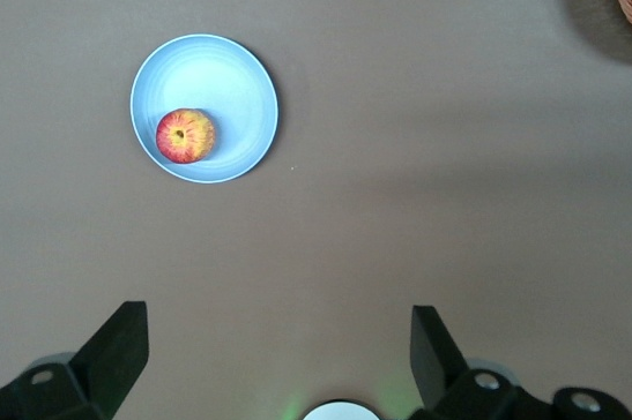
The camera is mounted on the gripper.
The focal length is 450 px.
**Question:** depth from camera for the blue plate @ (206,73)
In cm, please.
**Answer:** That's 60.2 cm.

**Question:** For my lab report, what is the width of the blue plate @ (206,73)? In cm, please.
**Answer:** About 19.8 cm across.

**Question:** What's the grasp width for the apple @ (185,130)? In cm, please.
**Answer:** Something like 7.4 cm.

